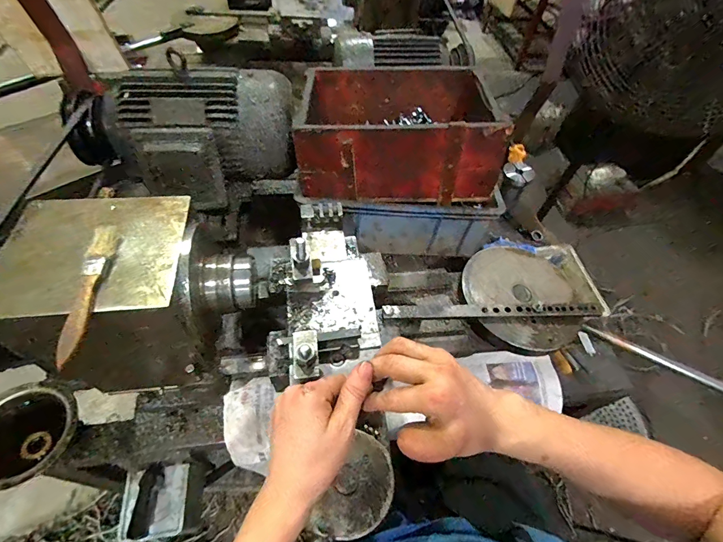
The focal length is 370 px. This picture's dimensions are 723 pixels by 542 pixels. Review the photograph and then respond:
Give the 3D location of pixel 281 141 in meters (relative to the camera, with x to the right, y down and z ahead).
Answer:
(-0.144, -0.234, 0.657)

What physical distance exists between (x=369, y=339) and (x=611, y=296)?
1814mm

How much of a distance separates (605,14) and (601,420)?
2.078m

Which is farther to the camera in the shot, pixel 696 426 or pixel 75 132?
pixel 696 426

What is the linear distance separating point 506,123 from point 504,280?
257mm

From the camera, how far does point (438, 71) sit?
72.7 centimetres

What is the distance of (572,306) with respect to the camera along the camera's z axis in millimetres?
575

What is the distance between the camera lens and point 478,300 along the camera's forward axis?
1.879 ft

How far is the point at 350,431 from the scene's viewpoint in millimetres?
288

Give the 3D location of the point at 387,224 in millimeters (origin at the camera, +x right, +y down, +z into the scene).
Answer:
(51, -93, 729)

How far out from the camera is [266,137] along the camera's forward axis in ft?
2.110

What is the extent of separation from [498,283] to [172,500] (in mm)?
606

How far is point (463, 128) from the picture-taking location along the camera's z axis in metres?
0.583

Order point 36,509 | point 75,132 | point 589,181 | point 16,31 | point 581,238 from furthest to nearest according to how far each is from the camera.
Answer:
point 581,238 > point 589,181 > point 36,509 > point 16,31 > point 75,132

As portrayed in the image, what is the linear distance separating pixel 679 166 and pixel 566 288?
2114mm

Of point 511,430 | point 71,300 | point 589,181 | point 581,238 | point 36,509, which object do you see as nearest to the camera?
point 511,430

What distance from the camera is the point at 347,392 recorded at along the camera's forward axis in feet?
0.994

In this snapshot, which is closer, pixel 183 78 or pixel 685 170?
pixel 183 78

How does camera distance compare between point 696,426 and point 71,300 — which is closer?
point 71,300

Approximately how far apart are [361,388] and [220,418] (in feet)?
1.226

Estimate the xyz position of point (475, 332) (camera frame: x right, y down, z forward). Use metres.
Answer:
(0.177, 0.096, 0.568)

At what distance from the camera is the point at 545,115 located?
95.60 inches

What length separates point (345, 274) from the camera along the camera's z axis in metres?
0.514
